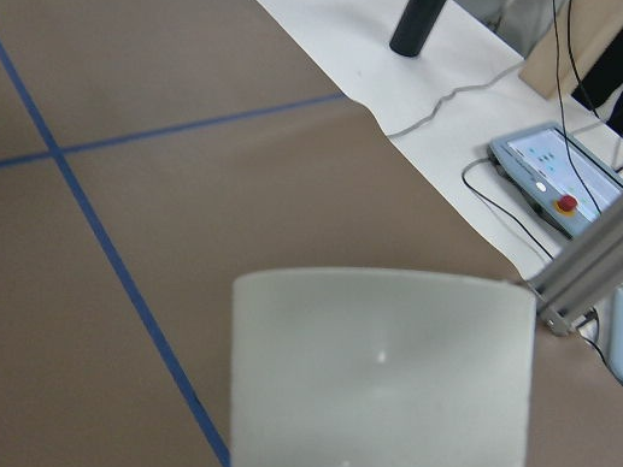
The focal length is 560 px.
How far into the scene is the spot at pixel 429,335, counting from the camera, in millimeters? about 103 mm
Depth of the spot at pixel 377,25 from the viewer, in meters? about 1.187 m
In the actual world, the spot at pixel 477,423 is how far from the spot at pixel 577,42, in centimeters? about 119.5 cm
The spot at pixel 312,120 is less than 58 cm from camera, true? no
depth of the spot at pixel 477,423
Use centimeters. about 10.6 cm
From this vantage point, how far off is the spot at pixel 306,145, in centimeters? about 69.6 cm
